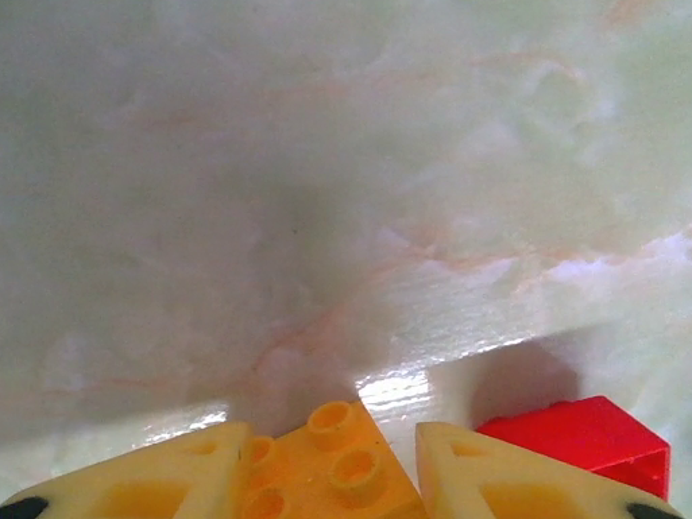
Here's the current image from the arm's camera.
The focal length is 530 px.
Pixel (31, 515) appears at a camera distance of 2.3 inches.
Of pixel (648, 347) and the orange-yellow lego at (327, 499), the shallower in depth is the orange-yellow lego at (327, 499).
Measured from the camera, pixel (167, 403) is 4.1 inches away.
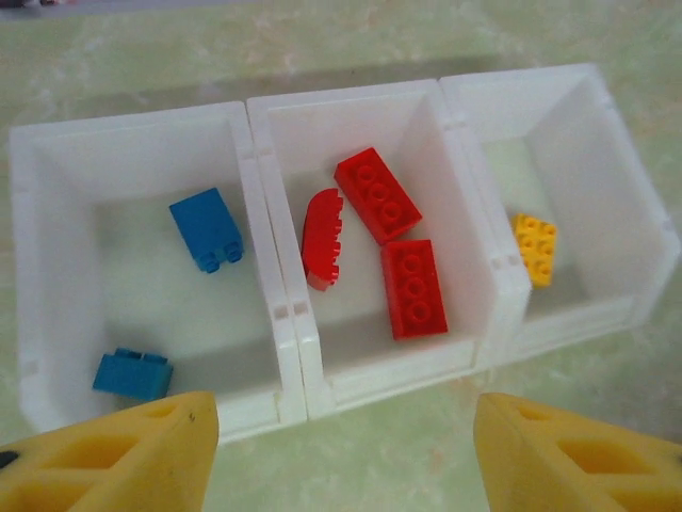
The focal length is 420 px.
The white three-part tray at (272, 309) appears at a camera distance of 8.1 inches.
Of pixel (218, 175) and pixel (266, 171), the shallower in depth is pixel (266, 171).
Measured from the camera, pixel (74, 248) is 9.4 inches away.
